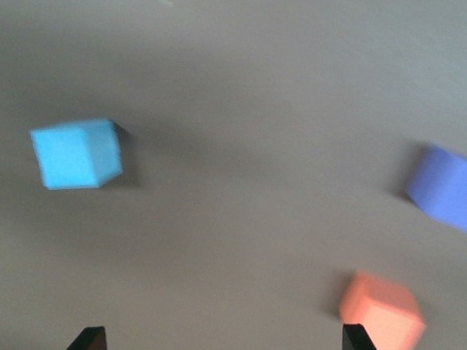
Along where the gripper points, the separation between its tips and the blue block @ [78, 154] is 0.242 meters.
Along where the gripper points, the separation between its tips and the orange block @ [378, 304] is 0.241 meters.
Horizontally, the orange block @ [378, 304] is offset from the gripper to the right.
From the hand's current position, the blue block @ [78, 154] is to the left.
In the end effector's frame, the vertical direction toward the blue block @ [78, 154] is up.
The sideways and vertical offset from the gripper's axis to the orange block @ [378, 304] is 0.145 meters right and 0.090 meters down.
